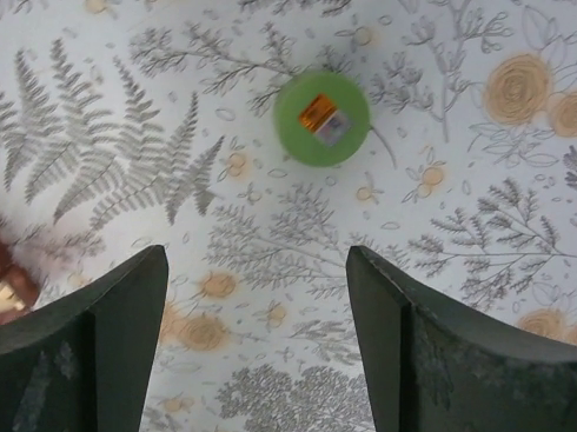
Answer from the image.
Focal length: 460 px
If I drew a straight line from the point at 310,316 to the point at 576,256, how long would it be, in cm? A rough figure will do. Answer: Just about 18 cm.
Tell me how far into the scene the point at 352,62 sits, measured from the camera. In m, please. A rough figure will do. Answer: It's about 0.25 m away.
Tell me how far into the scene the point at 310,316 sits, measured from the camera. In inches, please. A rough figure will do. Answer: 12 in.
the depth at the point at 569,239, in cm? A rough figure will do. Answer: 32 cm, roughly.
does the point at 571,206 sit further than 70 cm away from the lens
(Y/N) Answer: N.
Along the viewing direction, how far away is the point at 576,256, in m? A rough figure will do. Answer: About 0.32 m.
